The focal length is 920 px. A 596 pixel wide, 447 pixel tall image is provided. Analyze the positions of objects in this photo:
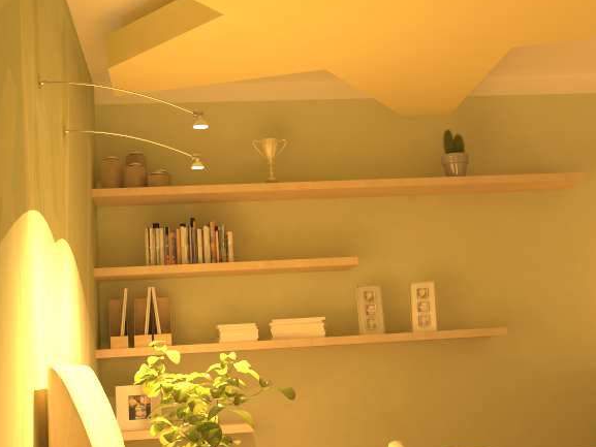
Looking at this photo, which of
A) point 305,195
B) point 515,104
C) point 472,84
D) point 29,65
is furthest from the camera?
point 515,104

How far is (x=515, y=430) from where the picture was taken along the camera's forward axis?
4959 millimetres

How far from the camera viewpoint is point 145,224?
489cm

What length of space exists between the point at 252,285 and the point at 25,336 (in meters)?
2.47

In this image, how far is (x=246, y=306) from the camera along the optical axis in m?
4.88

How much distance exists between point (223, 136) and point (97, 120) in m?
0.68

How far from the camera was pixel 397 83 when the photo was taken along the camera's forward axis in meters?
4.39

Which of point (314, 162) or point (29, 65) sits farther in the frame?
point (314, 162)

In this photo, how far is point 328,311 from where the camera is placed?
493cm

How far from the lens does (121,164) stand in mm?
4705

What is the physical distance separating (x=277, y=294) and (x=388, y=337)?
66 centimetres

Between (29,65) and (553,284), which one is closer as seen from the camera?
(29,65)

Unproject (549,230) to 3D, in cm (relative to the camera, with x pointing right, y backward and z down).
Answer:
(141, -516, 4)

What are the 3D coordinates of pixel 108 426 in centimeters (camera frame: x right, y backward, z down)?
(-67, -323, 72)

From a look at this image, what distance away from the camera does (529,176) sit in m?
4.87

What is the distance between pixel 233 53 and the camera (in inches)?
151

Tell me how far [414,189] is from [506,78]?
0.94 metres

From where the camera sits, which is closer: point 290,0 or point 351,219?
point 290,0

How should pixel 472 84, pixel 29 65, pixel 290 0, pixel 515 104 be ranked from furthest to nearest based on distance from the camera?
pixel 515 104 > pixel 472 84 > pixel 290 0 > pixel 29 65

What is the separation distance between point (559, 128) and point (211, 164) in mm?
2003

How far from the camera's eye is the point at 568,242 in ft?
16.9

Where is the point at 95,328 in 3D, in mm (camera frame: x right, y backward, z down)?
(-996, -4503, 518)

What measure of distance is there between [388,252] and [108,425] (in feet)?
7.23
